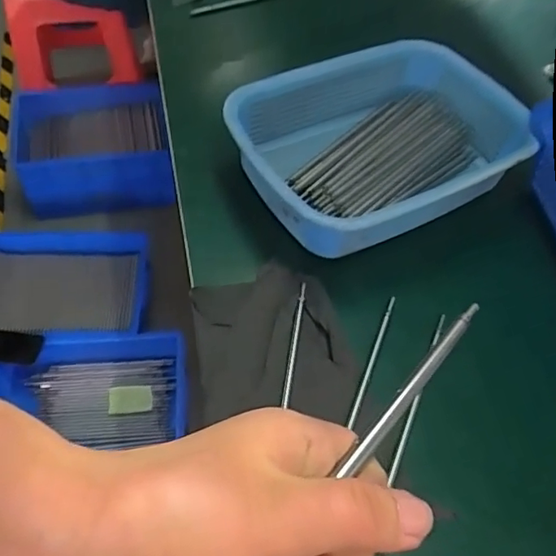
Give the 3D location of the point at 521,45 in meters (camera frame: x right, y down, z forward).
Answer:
(0.434, -0.415, 1.003)

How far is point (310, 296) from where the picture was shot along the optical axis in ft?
1.94

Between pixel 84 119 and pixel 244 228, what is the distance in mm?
1066

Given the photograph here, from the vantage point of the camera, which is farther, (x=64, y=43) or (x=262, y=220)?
(x=64, y=43)

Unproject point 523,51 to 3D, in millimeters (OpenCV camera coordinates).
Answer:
(440, -406, 1010)

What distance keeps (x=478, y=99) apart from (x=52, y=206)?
1143mm

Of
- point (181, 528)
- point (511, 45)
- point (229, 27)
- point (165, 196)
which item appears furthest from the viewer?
point (165, 196)

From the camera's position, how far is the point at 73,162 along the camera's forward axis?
137.4 cm

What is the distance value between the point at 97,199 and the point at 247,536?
4.758 ft

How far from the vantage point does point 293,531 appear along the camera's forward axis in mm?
149

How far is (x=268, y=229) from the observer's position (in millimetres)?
687

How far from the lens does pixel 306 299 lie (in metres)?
0.59

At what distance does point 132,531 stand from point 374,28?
3.278 feet

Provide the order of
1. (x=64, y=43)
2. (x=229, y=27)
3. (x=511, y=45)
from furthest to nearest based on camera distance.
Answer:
(x=64, y=43), (x=511, y=45), (x=229, y=27)

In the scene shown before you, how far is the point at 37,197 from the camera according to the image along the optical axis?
144.2 centimetres

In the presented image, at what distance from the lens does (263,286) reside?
584mm

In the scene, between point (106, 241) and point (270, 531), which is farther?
point (106, 241)

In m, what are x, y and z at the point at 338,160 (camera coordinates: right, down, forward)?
(0.071, -0.137, 0.656)

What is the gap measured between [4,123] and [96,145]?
0.38 meters

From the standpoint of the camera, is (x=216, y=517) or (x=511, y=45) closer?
(x=216, y=517)

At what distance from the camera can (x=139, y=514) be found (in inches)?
5.78

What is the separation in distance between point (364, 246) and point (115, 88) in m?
1.15

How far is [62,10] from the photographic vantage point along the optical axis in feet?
4.37
